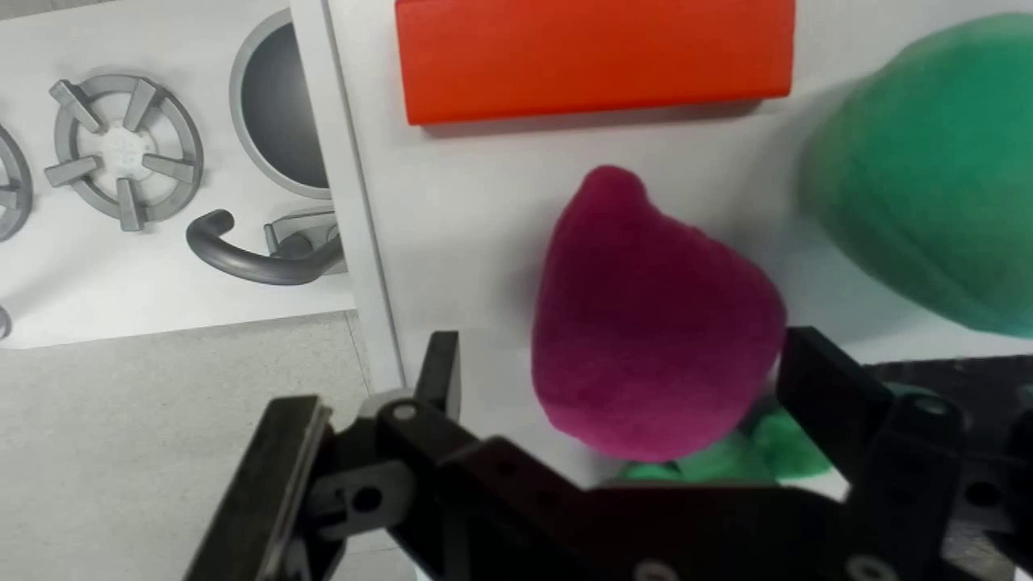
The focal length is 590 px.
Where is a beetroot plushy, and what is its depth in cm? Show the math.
Location: (646, 339)
Opposite edges: (544, 263), (743, 411)
Span in pixels = sqrt((743 - 544)**2 + (411 - 263)**2) = 248 px
Real span ~ 5.8 cm
Depth = focal length * real span / span in pixels = 590 * 5.8 / 248 = 13.8 cm
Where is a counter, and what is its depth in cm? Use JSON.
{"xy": [459, 251], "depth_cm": 16.6}
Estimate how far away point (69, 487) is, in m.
1.186
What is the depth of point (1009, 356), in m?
0.167
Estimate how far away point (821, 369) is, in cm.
14.1
